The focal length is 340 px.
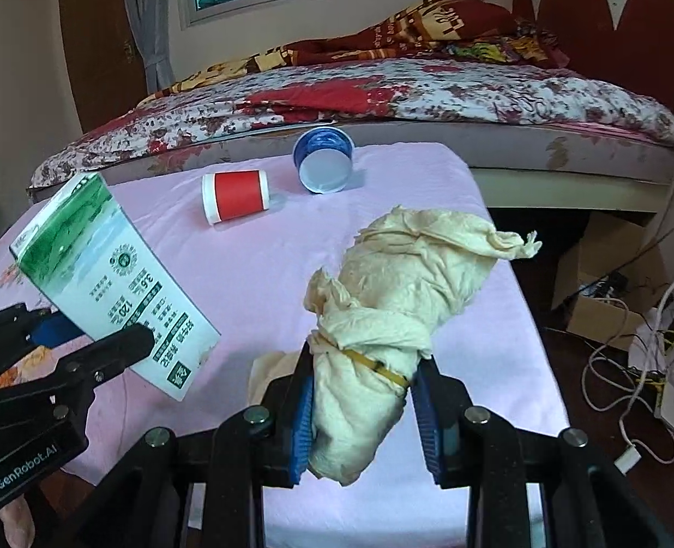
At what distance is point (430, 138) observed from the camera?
22.56 inches

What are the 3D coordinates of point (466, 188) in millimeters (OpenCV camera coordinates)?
(167, -111, 401)

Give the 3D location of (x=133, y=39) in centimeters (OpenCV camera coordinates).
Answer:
(-139.0, -150.9, 149.1)

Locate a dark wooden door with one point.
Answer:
[98, 30]

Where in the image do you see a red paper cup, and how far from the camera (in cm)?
(235, 201), 38.6 cm

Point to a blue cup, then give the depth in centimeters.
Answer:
[324, 160], 39.6 centimeters

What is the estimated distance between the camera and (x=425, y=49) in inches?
44.28

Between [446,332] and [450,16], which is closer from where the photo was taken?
[446,332]

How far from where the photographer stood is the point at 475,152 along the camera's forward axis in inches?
23.01

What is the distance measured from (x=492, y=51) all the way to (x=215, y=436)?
1420 millimetres

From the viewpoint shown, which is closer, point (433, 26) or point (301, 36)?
point (433, 26)

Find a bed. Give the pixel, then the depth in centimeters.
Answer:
(414, 105), 54.2 centimeters

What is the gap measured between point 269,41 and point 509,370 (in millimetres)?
2083

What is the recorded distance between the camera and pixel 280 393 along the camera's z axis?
8.9 cm

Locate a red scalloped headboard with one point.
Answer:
(605, 13)

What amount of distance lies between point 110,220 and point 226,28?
213.8cm

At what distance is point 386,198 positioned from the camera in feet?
1.32

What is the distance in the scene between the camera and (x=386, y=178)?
1.460 ft

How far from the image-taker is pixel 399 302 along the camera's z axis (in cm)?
9.9

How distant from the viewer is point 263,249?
1.168 feet

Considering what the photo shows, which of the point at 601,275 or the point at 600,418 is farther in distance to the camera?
the point at 601,275

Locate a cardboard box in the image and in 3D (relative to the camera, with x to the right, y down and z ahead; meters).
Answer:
(600, 318), at (0.621, 0.113, 0.609)

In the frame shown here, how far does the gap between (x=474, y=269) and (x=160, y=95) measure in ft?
5.16
